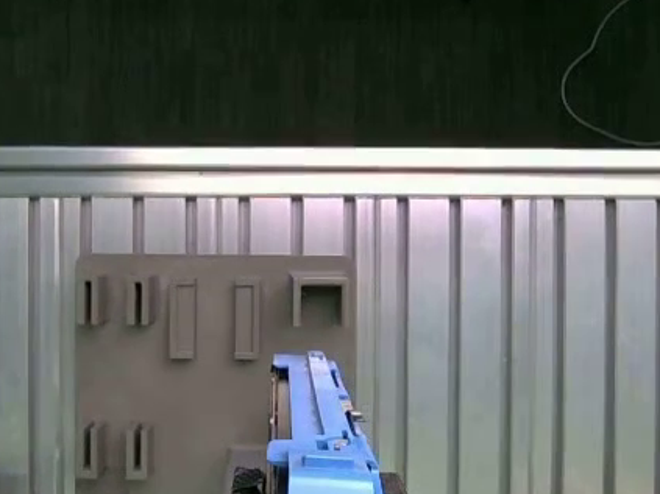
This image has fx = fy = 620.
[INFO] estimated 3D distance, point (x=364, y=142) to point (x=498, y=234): 0.848 m.
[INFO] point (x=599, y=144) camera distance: 1.356 m.
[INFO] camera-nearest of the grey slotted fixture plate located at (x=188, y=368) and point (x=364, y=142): The grey slotted fixture plate located at (x=188, y=368).
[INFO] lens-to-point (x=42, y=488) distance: 0.452 m.
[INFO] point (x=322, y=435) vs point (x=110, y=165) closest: Point (x=322, y=435).
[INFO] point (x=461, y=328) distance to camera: 0.477 m.
